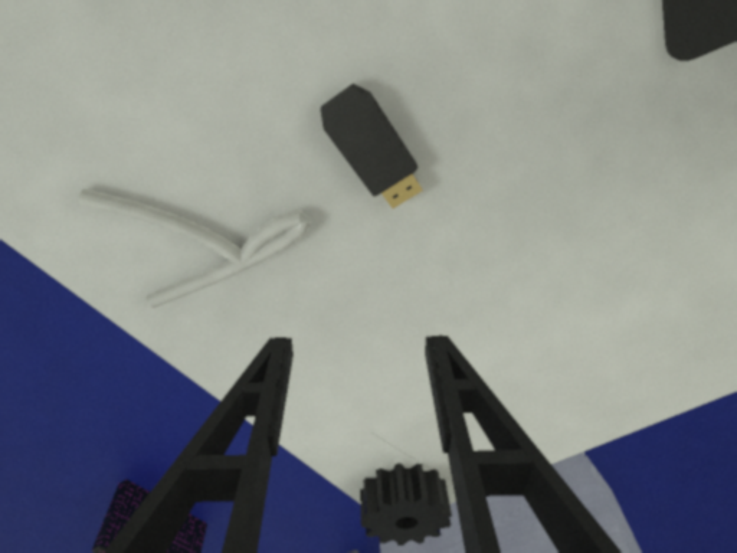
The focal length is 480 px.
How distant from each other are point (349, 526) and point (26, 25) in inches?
78.13

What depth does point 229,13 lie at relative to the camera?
15.6 cm

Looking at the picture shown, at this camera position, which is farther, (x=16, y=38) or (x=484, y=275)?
(x=484, y=275)

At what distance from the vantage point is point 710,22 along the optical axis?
0.16 metres

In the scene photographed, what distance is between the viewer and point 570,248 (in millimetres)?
214

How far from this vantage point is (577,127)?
0.599 ft

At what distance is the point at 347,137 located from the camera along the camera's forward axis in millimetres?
174

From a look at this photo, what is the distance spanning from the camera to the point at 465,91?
17.3 centimetres

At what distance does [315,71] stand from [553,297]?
0.15 m

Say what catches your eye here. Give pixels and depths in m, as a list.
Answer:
- plug (370, 144): 0.175 m
- gear (405, 500): 0.284 m

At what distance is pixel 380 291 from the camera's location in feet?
0.73

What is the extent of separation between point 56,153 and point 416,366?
18.4cm

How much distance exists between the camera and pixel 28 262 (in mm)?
1112

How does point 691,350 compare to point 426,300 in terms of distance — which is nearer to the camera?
point 426,300

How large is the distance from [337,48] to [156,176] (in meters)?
0.08

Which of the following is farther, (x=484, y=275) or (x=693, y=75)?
(x=484, y=275)

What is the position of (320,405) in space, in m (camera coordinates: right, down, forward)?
(-0.027, 0.071, 0.267)

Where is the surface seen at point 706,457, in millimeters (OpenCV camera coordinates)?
(1177, 630, 1686)
